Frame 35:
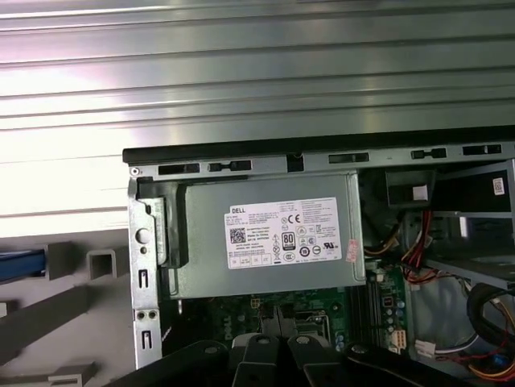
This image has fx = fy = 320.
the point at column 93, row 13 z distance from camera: 37.9 cm
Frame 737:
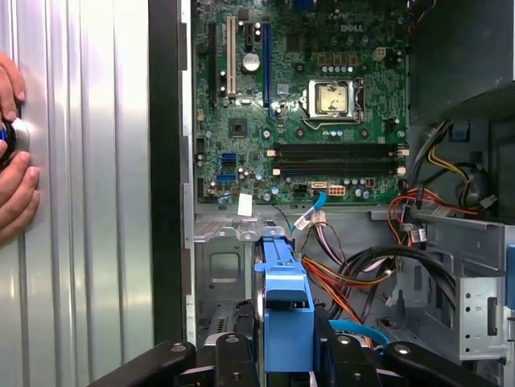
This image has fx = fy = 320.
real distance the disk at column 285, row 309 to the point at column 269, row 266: 2.9 cm
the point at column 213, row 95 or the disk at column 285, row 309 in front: The disk at column 285, row 309
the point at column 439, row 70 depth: 31.9 cm
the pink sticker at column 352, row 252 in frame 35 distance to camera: 21.6 cm
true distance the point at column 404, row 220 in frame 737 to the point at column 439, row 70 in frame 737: 16.0 cm
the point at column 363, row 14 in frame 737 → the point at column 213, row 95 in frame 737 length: 19.7 cm
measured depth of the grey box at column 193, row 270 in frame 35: 21.3 cm
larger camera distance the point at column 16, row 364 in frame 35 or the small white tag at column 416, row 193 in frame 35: The point at column 16, row 364 in frame 35
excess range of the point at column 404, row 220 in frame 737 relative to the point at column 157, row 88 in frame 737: 15.0 cm
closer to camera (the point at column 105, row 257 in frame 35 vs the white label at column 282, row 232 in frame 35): The white label at column 282, row 232 in frame 35
